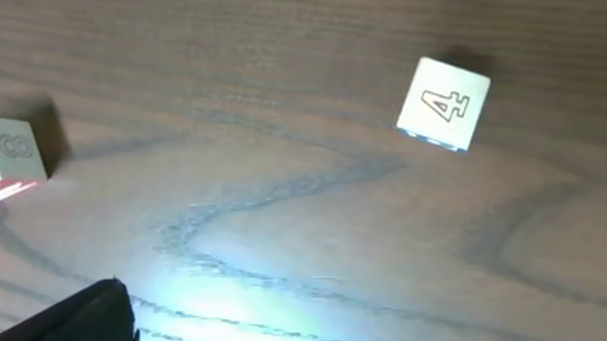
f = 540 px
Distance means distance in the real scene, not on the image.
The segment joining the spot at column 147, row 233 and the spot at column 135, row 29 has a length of ten centimetres.
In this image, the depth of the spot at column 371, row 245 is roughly twenty-four centimetres.
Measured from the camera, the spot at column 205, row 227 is twenty-six centimetres away.
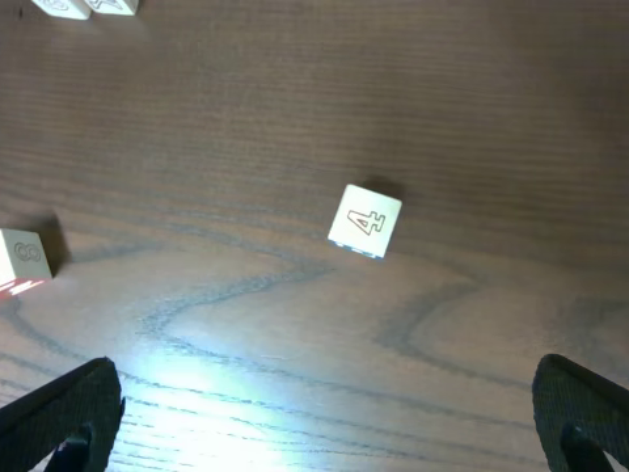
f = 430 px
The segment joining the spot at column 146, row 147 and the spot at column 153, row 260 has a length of seven centimetres.
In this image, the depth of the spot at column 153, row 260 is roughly twenty-five centimetres.
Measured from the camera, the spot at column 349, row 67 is twenty-five centimetres away.
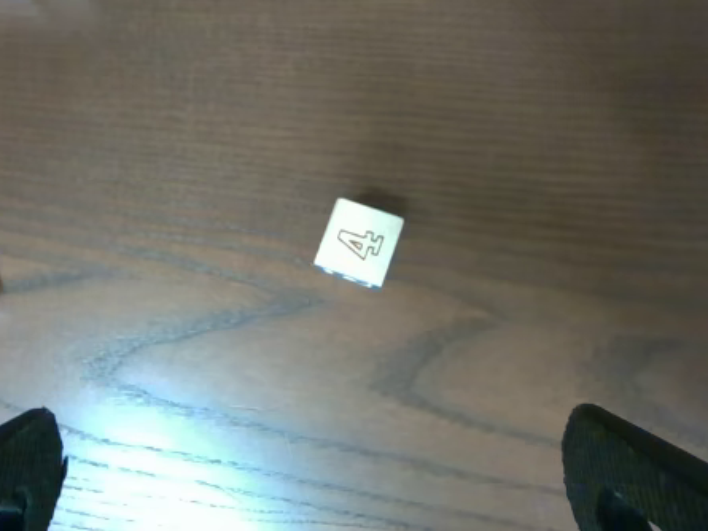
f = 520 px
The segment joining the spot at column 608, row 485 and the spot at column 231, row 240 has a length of nineteen centimetres.
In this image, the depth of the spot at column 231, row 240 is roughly twenty-four centimetres.
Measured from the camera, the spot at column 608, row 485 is eight centimetres away.
